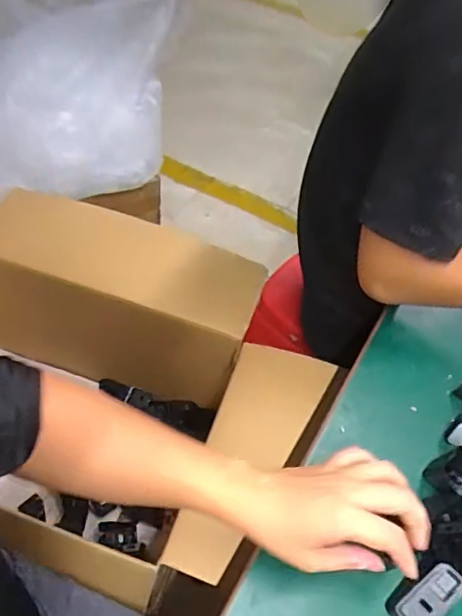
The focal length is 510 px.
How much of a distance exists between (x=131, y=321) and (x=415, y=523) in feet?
1.695

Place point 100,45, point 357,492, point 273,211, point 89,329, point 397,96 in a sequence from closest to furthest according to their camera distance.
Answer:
point 357,492 < point 397,96 < point 100,45 < point 89,329 < point 273,211

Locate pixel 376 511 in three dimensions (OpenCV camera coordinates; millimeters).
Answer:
(118, 167, 414)

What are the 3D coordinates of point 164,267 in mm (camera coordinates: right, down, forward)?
(-117, -68, 876)

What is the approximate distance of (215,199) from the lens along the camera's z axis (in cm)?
171.0

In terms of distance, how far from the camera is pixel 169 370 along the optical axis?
2.713ft

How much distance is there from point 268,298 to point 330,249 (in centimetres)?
32.3

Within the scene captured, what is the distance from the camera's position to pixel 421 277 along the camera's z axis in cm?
60.4

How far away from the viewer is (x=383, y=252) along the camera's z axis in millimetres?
626

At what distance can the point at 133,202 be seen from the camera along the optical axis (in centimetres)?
97.6

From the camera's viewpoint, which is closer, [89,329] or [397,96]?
[397,96]

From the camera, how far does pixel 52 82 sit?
78.6cm

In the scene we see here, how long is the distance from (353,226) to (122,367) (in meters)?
0.425

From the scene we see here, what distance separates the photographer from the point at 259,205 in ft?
5.871

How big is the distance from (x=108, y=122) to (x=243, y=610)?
28.90 inches

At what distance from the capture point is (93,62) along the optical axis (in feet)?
2.451

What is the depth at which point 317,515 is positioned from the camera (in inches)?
16.10

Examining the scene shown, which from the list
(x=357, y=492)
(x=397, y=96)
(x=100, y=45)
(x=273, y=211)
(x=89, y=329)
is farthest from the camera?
(x=273, y=211)

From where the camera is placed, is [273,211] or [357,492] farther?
[273,211]

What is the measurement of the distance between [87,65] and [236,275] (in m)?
0.390

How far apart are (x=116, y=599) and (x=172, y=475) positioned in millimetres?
281

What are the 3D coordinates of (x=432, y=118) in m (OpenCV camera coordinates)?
(0.183, -0.173, 0.508)
